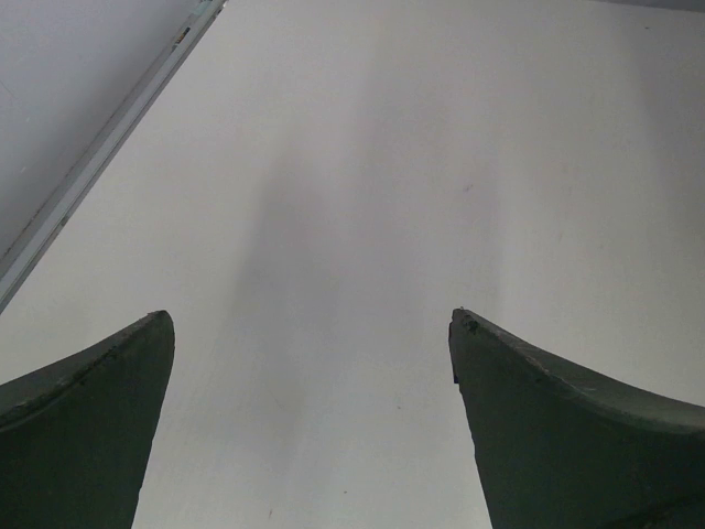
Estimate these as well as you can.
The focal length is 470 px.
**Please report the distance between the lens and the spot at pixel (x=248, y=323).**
~25.6 centimeters

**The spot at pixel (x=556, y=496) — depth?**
~9.0 centimeters

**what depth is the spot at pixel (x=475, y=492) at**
~21.3 centimeters

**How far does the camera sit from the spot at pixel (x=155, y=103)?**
~36.3 centimeters

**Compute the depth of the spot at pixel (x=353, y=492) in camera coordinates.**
~21.1 centimeters

